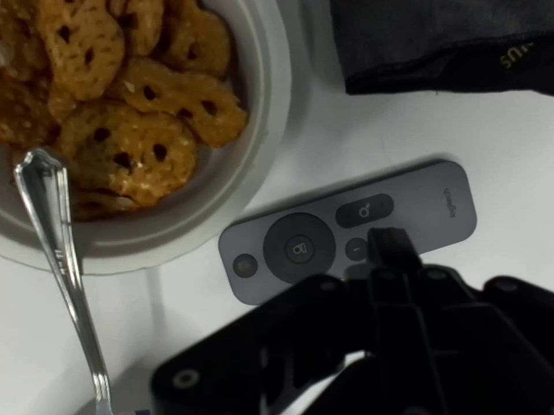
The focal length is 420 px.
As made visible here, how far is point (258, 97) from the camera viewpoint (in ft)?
0.579

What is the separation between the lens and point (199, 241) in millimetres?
174

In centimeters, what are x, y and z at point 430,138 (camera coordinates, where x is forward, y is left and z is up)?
(22.7, -8.4, 3.8)

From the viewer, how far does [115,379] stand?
0.242 m

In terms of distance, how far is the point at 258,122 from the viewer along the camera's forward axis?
0.177 metres

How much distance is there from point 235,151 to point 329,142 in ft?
0.187

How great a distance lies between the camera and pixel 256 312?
109mm

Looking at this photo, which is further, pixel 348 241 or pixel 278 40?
pixel 348 241

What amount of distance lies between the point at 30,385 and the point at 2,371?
1.6 cm

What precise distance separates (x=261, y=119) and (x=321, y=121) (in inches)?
2.33

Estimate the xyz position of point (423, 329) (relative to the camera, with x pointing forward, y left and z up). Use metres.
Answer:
(0.093, -0.033, -0.028)

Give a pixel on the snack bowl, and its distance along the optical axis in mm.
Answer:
(276,93), 169 mm

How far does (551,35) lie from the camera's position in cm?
20.3

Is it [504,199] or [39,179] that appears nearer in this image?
[39,179]

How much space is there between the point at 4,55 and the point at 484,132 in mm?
233

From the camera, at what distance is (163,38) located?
0.194 metres

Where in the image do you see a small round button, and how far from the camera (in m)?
(354, 248), 0.229 m

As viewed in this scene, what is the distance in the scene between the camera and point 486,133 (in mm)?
228

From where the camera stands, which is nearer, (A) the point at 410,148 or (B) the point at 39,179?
(B) the point at 39,179

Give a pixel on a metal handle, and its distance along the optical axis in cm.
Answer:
[74, 288], 17.2 cm
